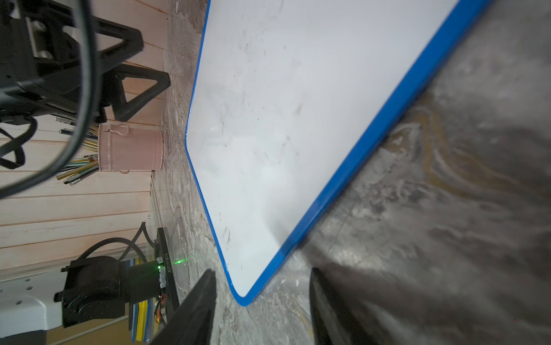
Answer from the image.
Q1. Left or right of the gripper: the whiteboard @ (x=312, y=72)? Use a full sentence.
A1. With respect to the fingers, the whiteboard is located on the right.

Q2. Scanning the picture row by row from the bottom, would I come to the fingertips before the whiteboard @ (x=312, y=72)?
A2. Yes.

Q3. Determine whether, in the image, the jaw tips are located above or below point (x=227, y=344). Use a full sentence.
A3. The jaw tips appear above point (x=227, y=344) in the image.

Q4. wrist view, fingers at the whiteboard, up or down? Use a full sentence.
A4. As shown by the wrist cam, the gripper reaches the whiteboard in aim by moving up.

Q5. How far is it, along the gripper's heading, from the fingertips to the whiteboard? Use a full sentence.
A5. Along where the gripper points, the separation between its tips and the whiteboard is 0.038 m.

